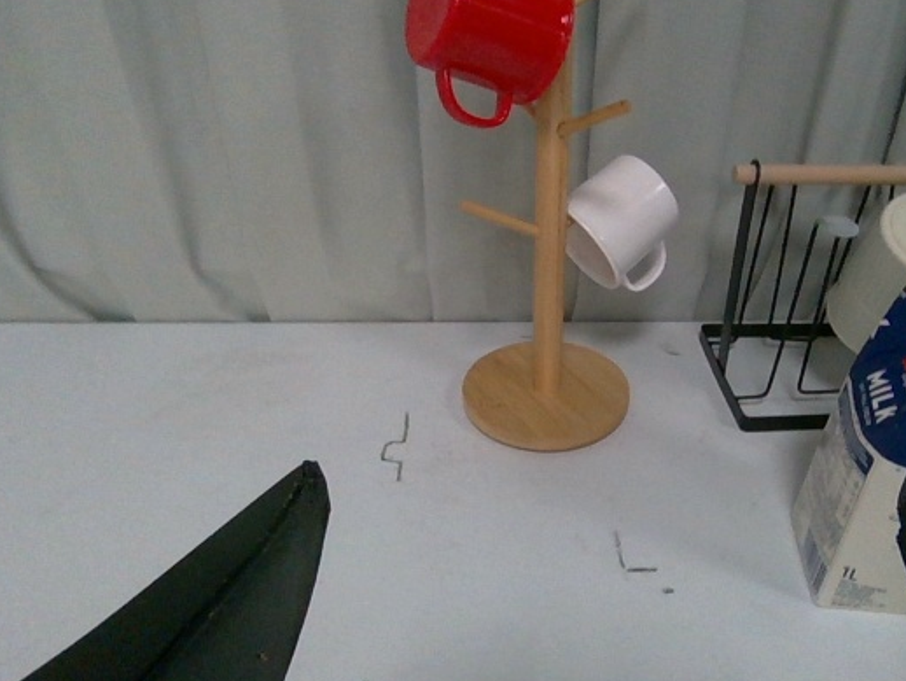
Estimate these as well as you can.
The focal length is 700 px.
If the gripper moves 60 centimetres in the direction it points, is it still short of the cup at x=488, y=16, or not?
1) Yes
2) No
2) No
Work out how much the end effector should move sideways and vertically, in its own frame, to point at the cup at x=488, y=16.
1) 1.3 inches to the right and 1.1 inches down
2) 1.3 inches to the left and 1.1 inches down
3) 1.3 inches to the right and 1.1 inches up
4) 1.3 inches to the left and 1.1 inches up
4) 1.3 inches to the left and 1.1 inches up
